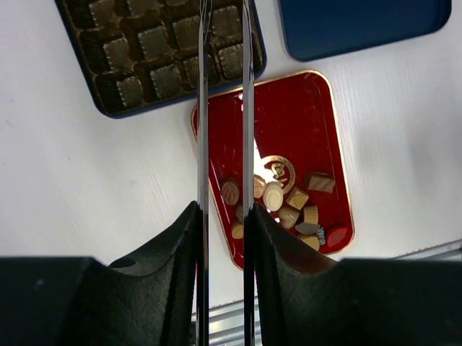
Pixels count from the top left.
To get the dark brown gridded box at <135, 46> onto the red tray at <296, 129>, is the required image direction down or up?
Answer: down
Left or right: which way does the red tray at <296, 129> travel to reach the dark brown gridded box at <135, 46> in this shot?
Answer: left
Does 520 millimetres of forward motion undershoot the dark brown gridded box at <135, 46>, in terms of where the gripper's fingertips end up?
Answer: No.
